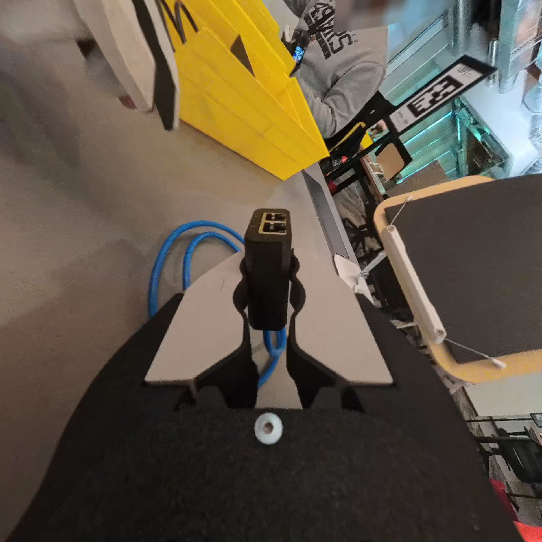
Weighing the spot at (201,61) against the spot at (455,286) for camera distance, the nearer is the spot at (201,61).
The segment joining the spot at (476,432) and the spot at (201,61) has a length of 640.4 centimetres.
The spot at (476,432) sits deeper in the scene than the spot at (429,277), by 382.3 centimetres.
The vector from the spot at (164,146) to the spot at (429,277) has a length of 43.6 centimetres.
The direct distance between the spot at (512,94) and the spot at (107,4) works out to 632.9 centimetres.
